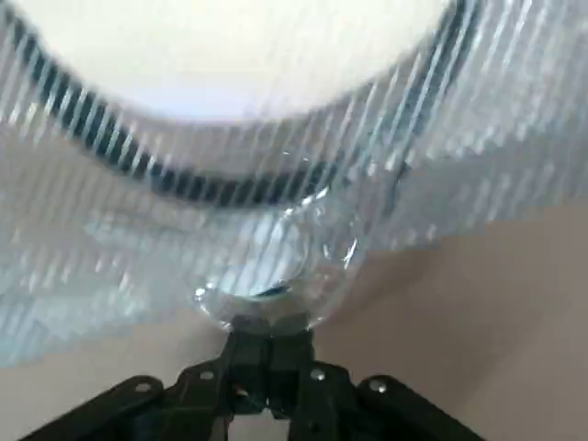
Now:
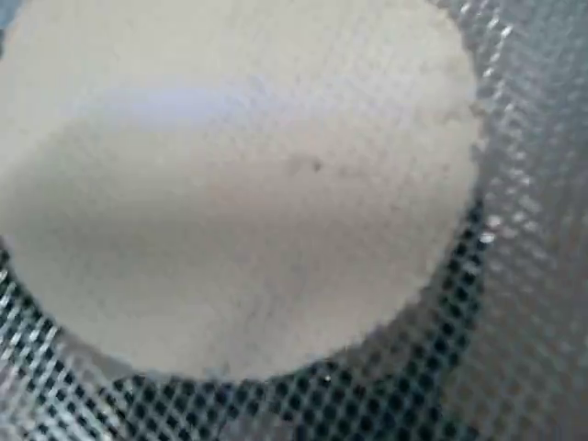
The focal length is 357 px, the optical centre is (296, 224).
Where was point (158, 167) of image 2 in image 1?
out of view
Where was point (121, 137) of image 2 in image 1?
out of view
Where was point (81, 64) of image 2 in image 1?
out of view
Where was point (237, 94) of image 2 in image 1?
out of view
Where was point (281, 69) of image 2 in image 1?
out of view
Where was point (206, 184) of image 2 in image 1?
out of view
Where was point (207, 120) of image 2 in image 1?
out of view
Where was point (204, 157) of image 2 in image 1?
out of view
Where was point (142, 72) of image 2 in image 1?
out of view
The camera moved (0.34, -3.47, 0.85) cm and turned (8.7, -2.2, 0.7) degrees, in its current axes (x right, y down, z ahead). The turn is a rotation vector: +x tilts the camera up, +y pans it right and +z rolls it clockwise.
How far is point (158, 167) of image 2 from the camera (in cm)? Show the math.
Same point in image 1: out of view, so can't triangulate
Estimated depth ≈ 6.0 cm
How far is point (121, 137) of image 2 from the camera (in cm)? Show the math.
Same point in image 1: out of view, so can't triangulate
Estimated depth ≈ 6.1 cm
